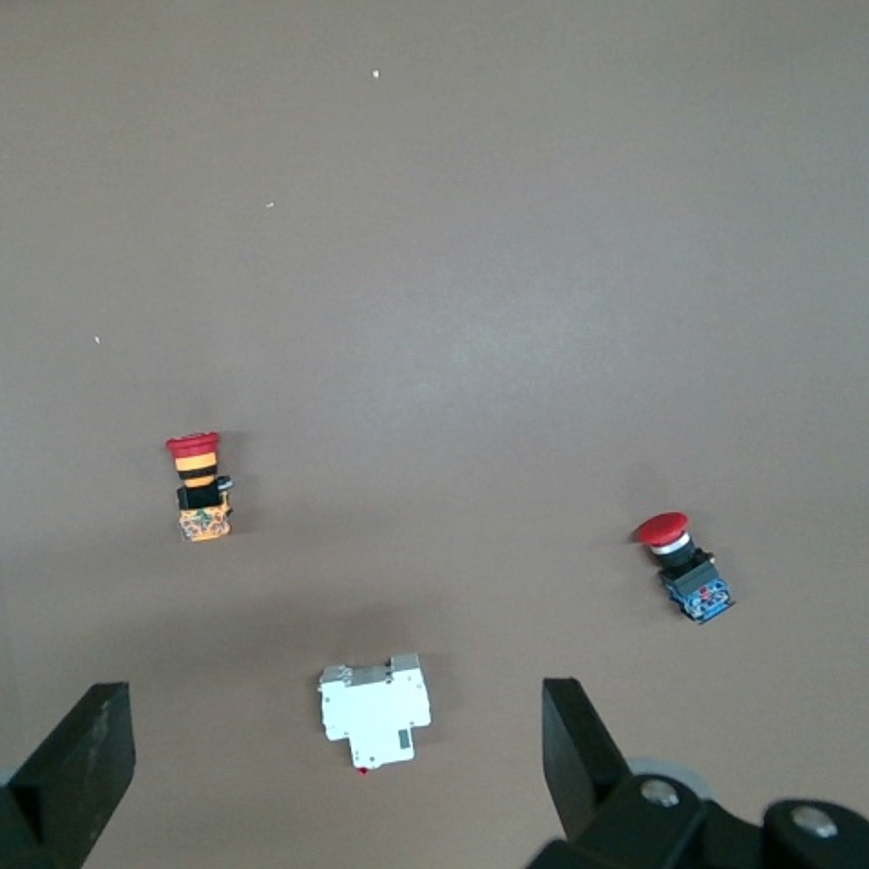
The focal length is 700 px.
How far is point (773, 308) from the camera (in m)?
0.536
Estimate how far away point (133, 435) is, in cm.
53.5
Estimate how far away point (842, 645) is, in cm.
54.5
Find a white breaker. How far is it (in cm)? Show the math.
Location: (372, 705)
Endpoints: (325, 722), (428, 705)
Size in pixels = sqrt((428 - 325)**2 + (722 - 705)**2) = 104 px
True size ~ 7.6 cm
Distance from the camera = focal length * true size / size in pixels = 700 * 7.6 / 104 = 51.2 cm
